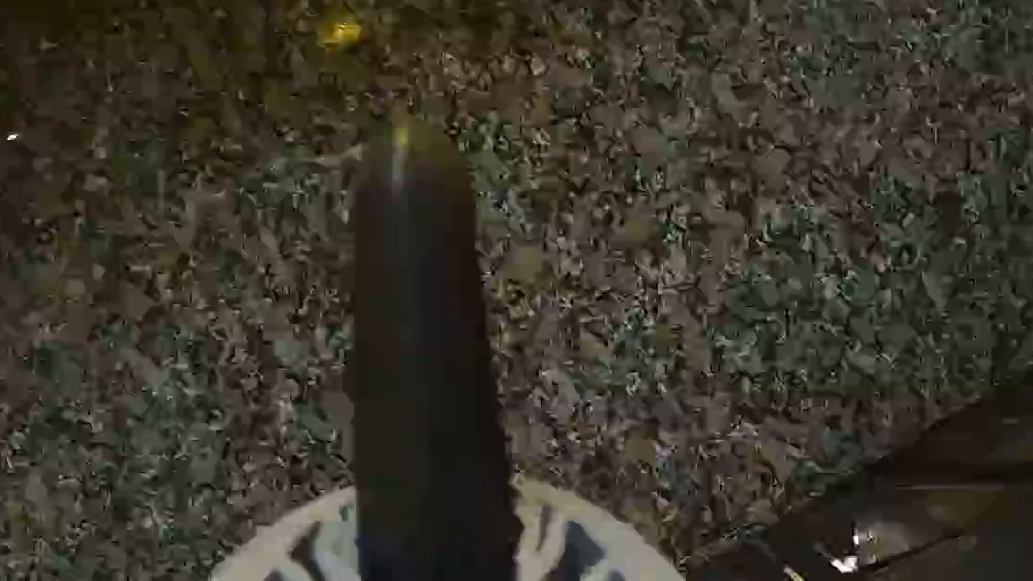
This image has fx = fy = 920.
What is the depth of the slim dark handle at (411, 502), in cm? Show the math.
True size ≈ 1.7 cm
Opposite edges: (357, 506), (511, 495)
Apparent size = √((511 − 357)² + (506 − 495)²) = 154 px
Depth = focal length × true size / apparent size = 920 × 1.7 / 154 = 10.2 cm
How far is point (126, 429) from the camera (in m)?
0.471
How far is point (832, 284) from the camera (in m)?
0.521
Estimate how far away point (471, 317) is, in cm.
10.9
